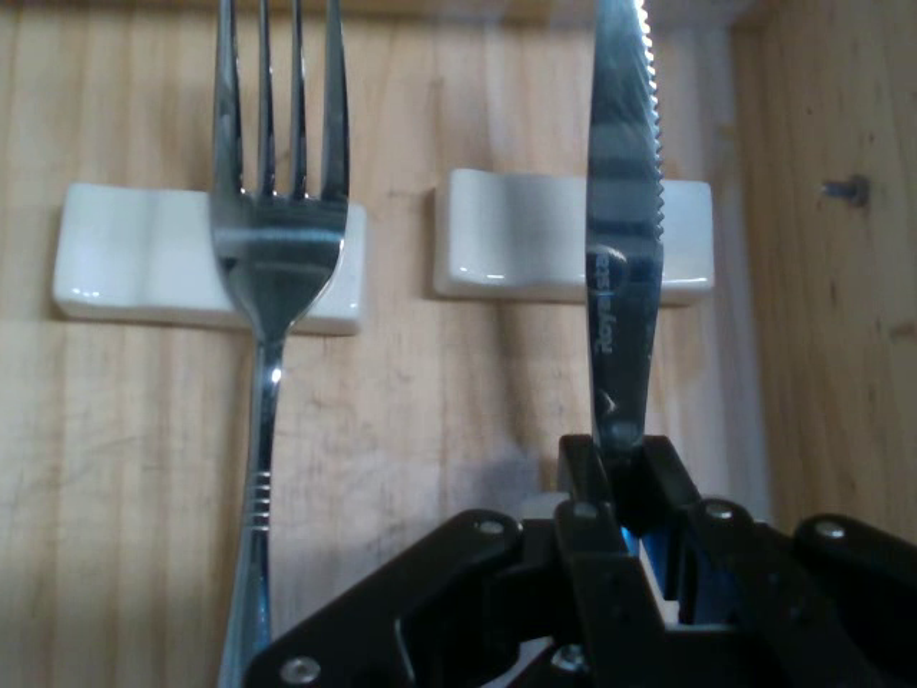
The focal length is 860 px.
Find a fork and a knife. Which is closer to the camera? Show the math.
Fork: pixel (278, 244), depth ≈ 21.1 cm
Knife: pixel (625, 178), depth ≈ 17.0 cm
Compare the depths: 17.0 < 21.1
Answer: knife
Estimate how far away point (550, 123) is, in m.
0.252
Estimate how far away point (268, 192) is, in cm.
21.2
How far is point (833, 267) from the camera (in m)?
0.222
